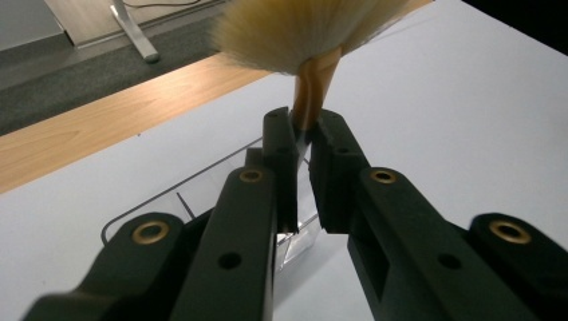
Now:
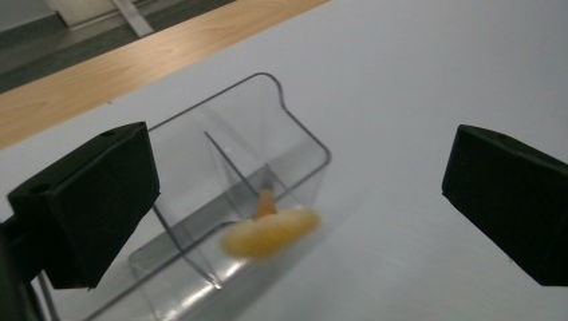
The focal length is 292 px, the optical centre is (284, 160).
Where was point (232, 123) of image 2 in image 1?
hidden
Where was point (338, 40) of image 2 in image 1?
[339, 83]
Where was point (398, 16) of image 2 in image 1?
[391, 63]
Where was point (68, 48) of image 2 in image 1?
[74, 66]
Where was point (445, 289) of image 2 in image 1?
hidden
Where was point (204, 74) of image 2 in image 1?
[222, 110]
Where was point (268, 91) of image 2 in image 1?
hidden
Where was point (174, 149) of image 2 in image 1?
[213, 186]
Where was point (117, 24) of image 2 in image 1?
[122, 45]
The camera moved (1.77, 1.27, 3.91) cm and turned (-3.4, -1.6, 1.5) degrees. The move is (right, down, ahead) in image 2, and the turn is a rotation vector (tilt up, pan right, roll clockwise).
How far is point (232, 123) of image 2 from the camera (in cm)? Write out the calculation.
In image 1: hidden, so can't triangulate
Depth ≈ 17.4 cm
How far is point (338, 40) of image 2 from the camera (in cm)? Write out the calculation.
In image 1: (339, 83)
Lens distortion: small
With the camera's turn undone = (339, 83) rotated by (3.4, 1.6, -1.5) degrees = (346, 62)
Parallax in y = 62 - 40 = 22 px
Pixels from centre = 62 - 160 = -98 px
Depth = (focal length · move down - pixels from centre · move ahead) / parallax = (292 · 1.27 - (-98) · 3.91) / 22 = (370.84 - (-383.18)) / 22 = 754.02 / 22 = 34.3 cm
